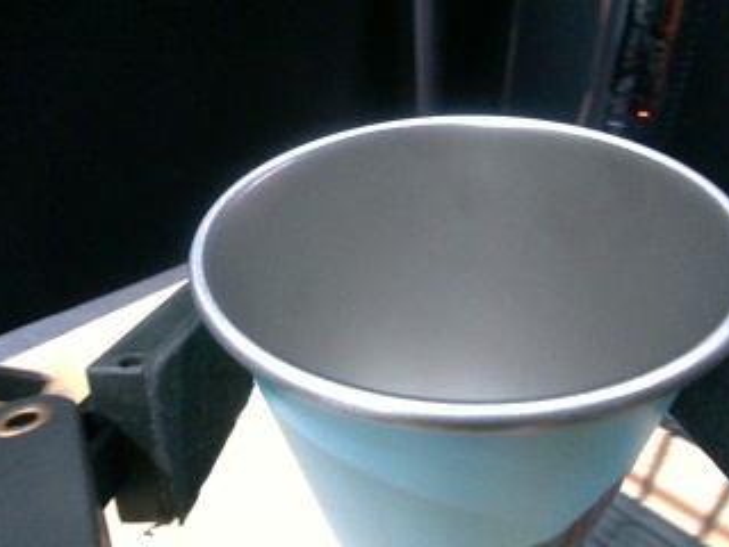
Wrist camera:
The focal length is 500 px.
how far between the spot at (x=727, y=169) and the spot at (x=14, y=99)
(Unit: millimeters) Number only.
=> 1794
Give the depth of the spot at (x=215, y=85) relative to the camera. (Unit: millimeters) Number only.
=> 1117
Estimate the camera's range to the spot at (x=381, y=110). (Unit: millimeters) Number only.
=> 1508
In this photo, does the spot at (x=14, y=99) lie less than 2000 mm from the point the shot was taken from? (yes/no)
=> yes
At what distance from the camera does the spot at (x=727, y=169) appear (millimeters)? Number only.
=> 1429
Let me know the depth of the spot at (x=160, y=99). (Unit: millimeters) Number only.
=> 1050
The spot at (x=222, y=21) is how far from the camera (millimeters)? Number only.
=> 1078
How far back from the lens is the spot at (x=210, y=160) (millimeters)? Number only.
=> 1175
